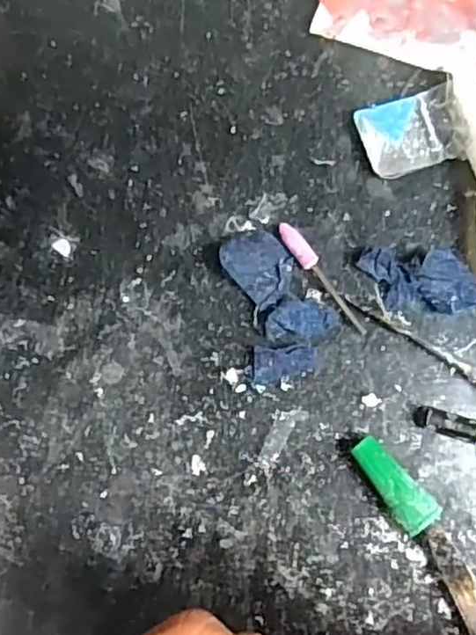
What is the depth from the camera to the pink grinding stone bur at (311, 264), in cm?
22.9
